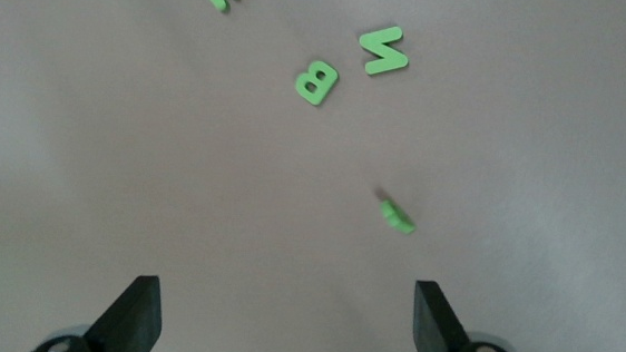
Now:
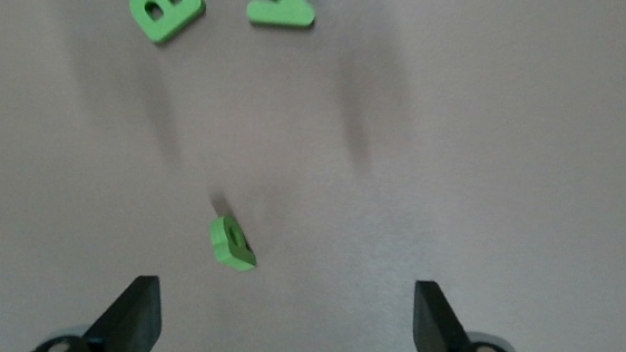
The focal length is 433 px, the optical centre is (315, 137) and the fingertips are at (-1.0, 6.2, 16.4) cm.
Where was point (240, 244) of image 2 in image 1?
[402, 215]
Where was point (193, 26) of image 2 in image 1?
[334, 88]
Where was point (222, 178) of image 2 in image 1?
[377, 176]
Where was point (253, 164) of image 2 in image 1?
[395, 161]
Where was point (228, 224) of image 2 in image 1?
[392, 204]
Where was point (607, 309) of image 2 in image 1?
out of view
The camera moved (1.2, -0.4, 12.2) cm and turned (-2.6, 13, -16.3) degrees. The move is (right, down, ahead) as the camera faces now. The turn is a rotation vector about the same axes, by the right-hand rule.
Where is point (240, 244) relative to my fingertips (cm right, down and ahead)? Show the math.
Match in image 1: (402, 215)
Lens distortion: small
With the camera's turn undone = (402, 215) rotated by (2.6, -13, 16.3) degrees = (282, 201)
Parallax in y = 201 − 244 = -43 px
Pixels from centre = 201 − 137 = 64 px
Depth = (focal length × move down − pixels from centre × move ahead) / parallax = (433 × (-0.4) − 64 × 12.2) / (-43) = (-173.2 − 780.8) / (-43) = -954 / (-43) = 22.2 cm
Right of the camera = (x − centre x) × depth / focal length = (240 − 315) × 22.2 / 433 = -3.8 cm
Down from the camera = (y − centre y) × depth / focal length = (244 − 137) × 22.2 / 433 = 5.5 cm
From the fingertips = (right, down, depth) − fingertips = (-3.8, 5.5, 22.2) − (-1.0, 6.2, 16.4) = (-2.8, -0.7, 5.8) cm
If I closed now, would that point be between the fingertips? no
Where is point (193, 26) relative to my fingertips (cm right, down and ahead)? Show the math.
Match in image 1: (334, 88)
Lens distortion: small
With the camera's turn undone = (334, 88) rotated by (2.6, -13, 16.3) degrees = (252, 61)
Parallax in x = 252 − 193 = 59 px
Pixels from centre = 252 − 315 = -63 px
Depth = (focal length × move right − pixels from centre × move ahead) / parallax = (433 × 1.2 − (-63) × 12.2) / 59 = (519.6 − (-768.6)) / 59 = 1288.2 / 59 = 21.8 cm
Right of the camera = (x − centre x) × depth / focal length = (193 − 315) × 21.8 / 433 = -6.1 cm
Down from the camera = (y − centre y) × depth / focal length = (26 − 137) × 21.8 / 433 = -5.6 cm
From the fingertips = (right, down, depth) − fingertips = (-6.1, -5.6, 21.8) − (-1.0, 6.2, 16.4) = (-5.1, -11.8, 5.4) cm
If I closed now, would that point be between the fingertips? no
